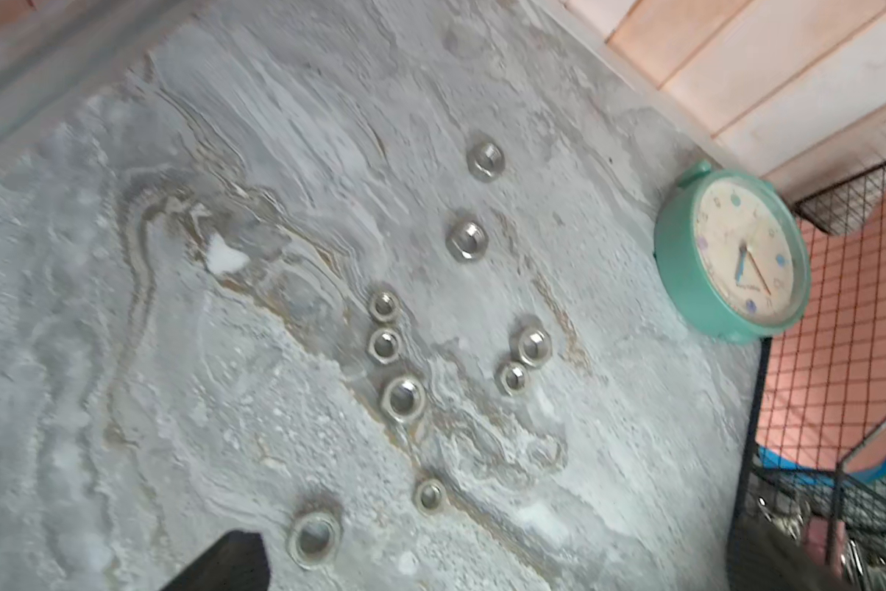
**how far r the fingers from the small silver nut located at 313,542
[1] 28.2cm
[2] 18.8cm**
[2] 18.8cm

